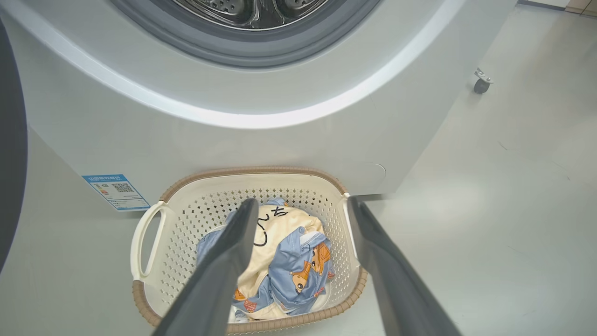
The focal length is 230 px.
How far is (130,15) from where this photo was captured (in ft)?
0.714

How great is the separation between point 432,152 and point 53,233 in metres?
0.890

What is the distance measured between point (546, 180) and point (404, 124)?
58.4 cm

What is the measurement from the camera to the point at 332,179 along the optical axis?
1.209 ft

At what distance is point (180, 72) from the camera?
270mm

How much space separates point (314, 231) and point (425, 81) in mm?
269

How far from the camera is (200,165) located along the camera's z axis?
36.7 centimetres

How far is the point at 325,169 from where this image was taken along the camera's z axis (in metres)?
0.408

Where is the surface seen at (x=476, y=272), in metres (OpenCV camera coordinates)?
(0.334, 0.206, 0.421)

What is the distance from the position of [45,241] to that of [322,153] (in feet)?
1.789

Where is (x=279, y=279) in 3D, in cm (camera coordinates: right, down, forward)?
(-2.7, 17.3, 34.2)

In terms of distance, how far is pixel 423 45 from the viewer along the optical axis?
0.264 metres

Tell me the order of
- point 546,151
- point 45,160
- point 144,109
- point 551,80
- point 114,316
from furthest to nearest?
point 551,80 > point 546,151 > point 45,160 > point 114,316 > point 144,109

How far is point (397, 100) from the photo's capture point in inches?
12.37

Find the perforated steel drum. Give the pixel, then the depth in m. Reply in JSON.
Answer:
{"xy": [247, 11], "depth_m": 0.265}

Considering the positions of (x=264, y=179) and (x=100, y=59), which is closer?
(x=100, y=59)

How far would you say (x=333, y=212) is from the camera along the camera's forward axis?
378 millimetres

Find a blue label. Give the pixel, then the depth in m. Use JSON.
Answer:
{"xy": [117, 191], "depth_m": 0.393}

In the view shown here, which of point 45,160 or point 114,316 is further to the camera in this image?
point 45,160
